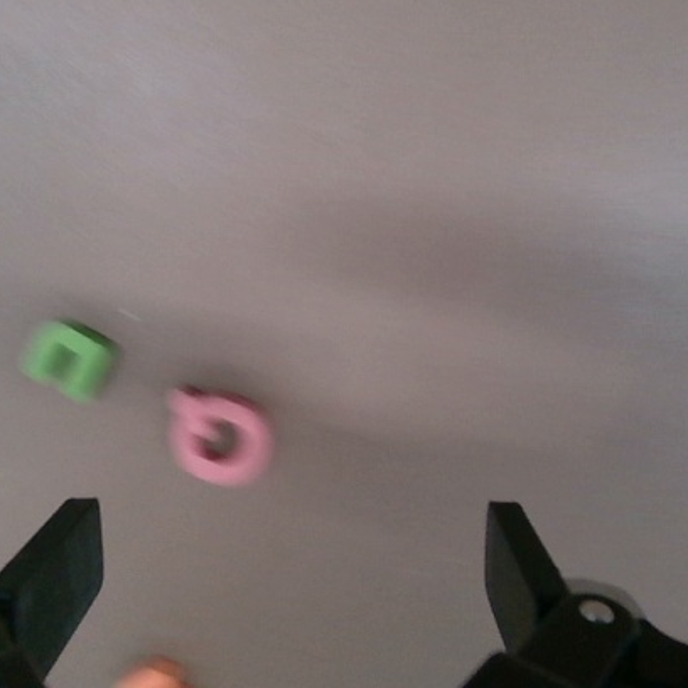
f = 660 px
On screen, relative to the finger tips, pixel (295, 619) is lower.
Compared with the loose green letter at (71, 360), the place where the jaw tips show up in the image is lower.
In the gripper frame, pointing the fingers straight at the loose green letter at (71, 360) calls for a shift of 8.5 cm left and 3.0 cm up.
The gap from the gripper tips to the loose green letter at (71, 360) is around 11.8 cm.
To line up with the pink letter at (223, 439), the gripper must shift left.
